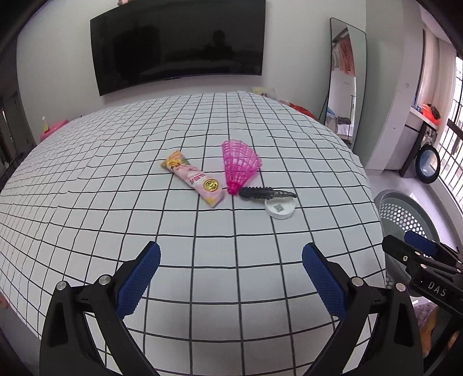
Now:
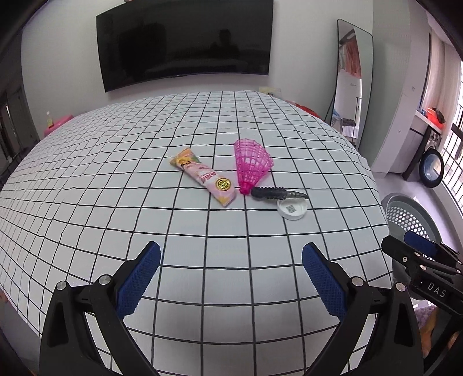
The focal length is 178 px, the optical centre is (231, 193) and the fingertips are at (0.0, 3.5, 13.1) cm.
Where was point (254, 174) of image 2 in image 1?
[242, 174]
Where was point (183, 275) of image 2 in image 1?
[172, 274]
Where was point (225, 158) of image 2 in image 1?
[215, 159]
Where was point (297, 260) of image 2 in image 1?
[284, 259]
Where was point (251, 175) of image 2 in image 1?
[238, 176]
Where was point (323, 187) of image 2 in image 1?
[312, 186]
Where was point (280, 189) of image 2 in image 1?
[267, 189]
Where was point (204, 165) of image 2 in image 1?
[193, 167]
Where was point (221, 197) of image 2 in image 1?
[209, 197]
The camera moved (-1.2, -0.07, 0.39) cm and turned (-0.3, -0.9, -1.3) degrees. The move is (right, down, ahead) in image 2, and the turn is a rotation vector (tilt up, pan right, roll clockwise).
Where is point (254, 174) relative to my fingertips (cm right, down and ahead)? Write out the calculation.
Same point in image 1: (242, 174)
Lens distortion: small
With the camera's turn undone = (242, 174) rotated by (0.3, 0.9, 1.3) degrees = (245, 173)
Disparity in x = 245 - 254 = -9 px, too small to triangulate
Estimated depth ≈ 23.0 cm
Right of the camera = (x - centre x) · depth / focal length = (254 - 231) · 23.0 / 178 = 3.0 cm
Down from the camera = (y - centre y) · depth / focal length = (174 - 193) · 23.0 / 178 = -2.5 cm
Offset = (right, down, depth) - fingertips = (3.0, -2.5, 23.0) - (0.0, 3.5, 13.1) = (3.0, -6.0, 9.9) cm
Would closing now pinch that exact spot? no
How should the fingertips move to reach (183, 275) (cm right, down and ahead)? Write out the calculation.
Same point in image 1: (172, 274)
Lens distortion: too large to triangulate
Estimated depth ≈ 16.2 cm
Right of the camera ≈ -4.9 cm
Down from the camera ≈ 8.3 cm
Offset = (right, down, depth) - fingertips = (-4.9, 8.3, 16.2) - (0.0, 3.5, 13.1) = (-4.9, 4.8, 3.1) cm
Would closing now pinch that exact spot? no
